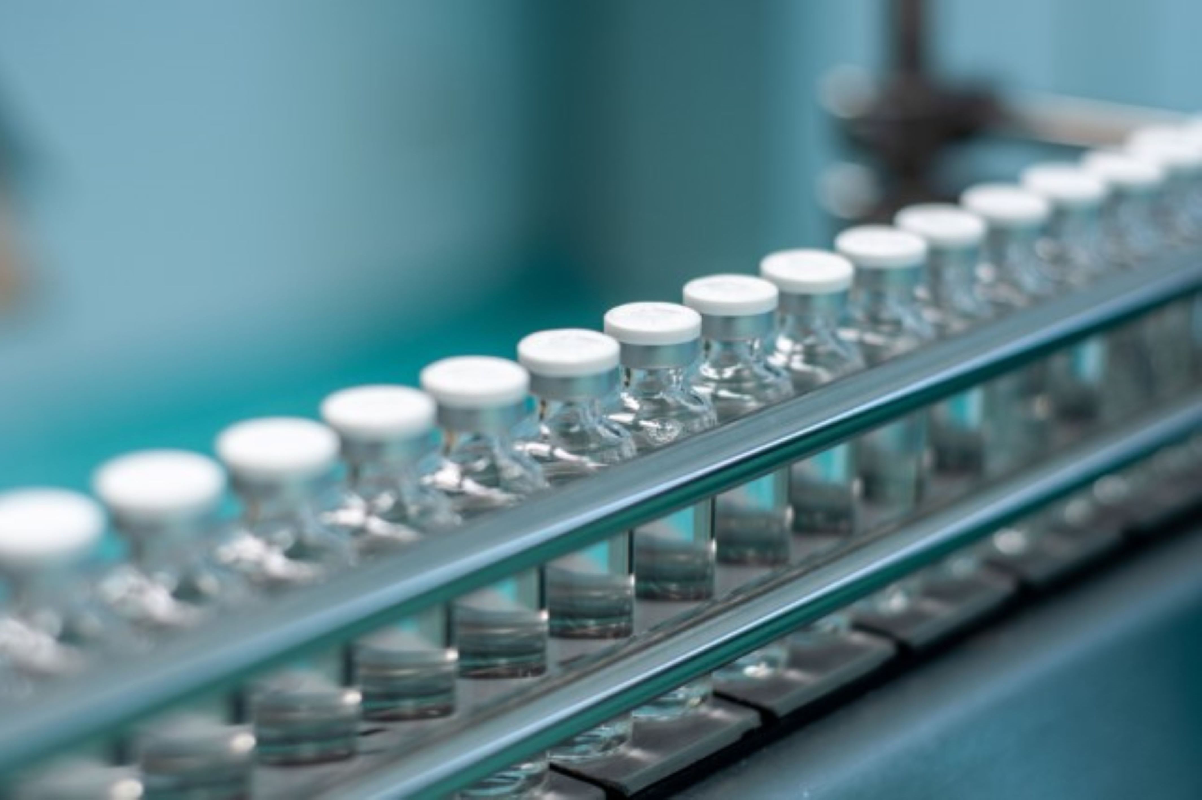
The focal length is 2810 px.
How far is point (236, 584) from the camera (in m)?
0.34
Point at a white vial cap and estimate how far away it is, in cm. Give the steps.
Position in the image: (159, 484)
Edges: (91, 485), (224, 482)
Apparent size = sqrt((224 - 91)^2 + (485 - 482)^2) = 133 px
Actual size: about 1.5 cm
Depth = focal length * actual size / apparent size = 2810 * 1.5 / 133 = 31.7 cm
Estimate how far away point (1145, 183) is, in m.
0.50
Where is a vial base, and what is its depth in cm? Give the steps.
Position in the image: (304, 718)
Edges: (251, 713), (358, 724)
Apparent size = sqrt((358 - 251)^2 + (724 - 713)^2) = 108 px
Actual size: about 1.4 cm
Depth = focal length * actual size / apparent size = 2810 * 1.4 / 108 = 36.4 cm
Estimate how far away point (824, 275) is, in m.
0.42
